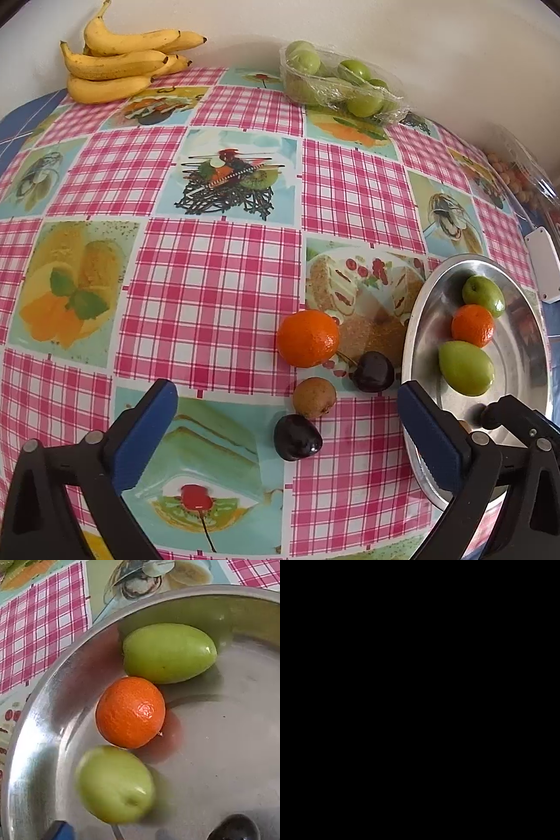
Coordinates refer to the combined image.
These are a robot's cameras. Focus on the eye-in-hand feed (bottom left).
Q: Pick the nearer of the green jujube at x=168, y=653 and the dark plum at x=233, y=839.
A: The dark plum
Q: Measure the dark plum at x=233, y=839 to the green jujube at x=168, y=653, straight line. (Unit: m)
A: 0.104 m
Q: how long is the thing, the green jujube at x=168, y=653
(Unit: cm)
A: 5.4 cm
